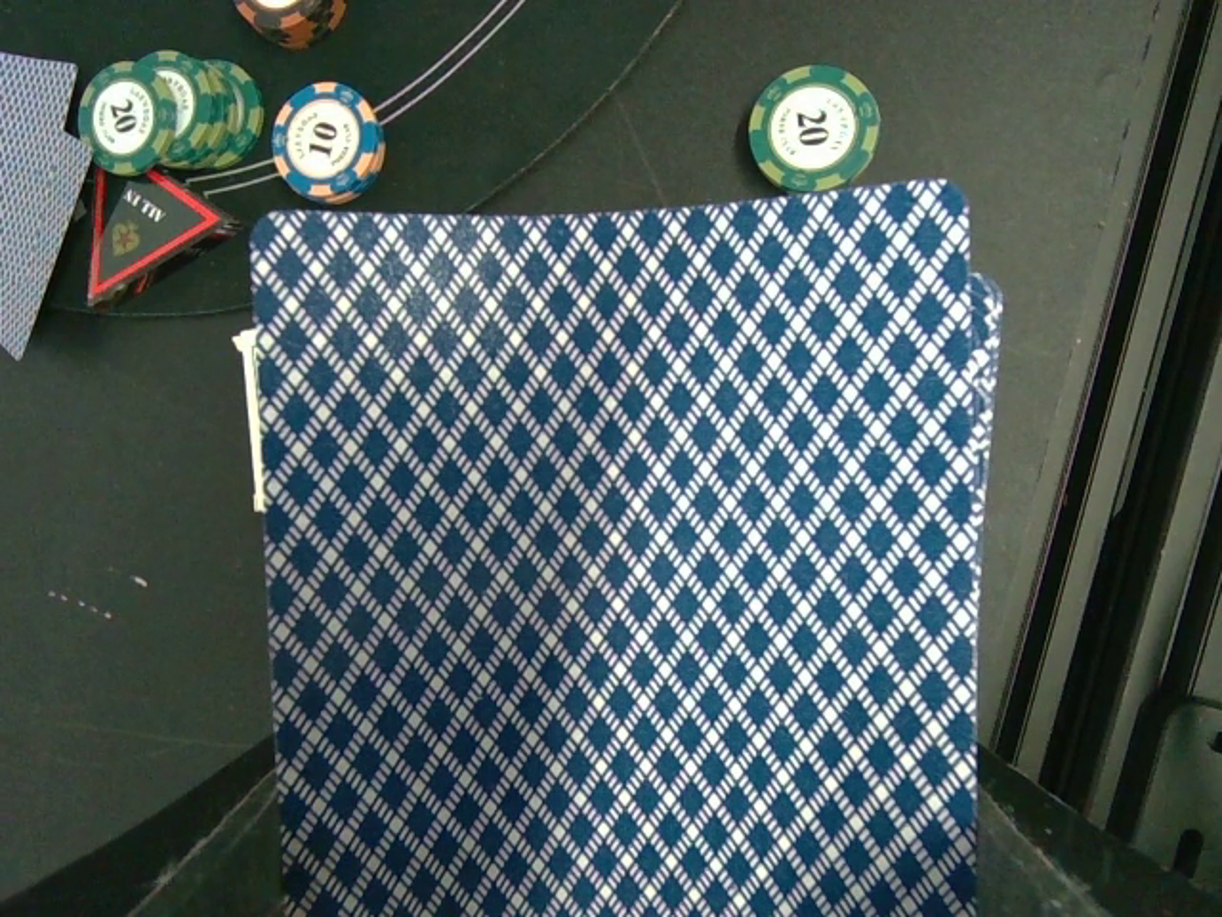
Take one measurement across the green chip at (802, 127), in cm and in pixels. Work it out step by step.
Real size ~ 4.0 cm
Edge pixels: (749, 127), (879, 127)
Size in pixels = 879 - 749 = 130 px
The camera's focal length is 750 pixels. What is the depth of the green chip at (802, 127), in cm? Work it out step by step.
Depth = focal length * real size / size in pixels = 750 * 4.0 / 130 = 23.1 cm
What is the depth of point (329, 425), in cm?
6.5
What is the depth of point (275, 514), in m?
0.067
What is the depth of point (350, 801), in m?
0.070
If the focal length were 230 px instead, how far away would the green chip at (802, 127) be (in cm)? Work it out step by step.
Depth = focal length * real size / size in pixels = 230 * 4.0 / 130 = 7.1 cm
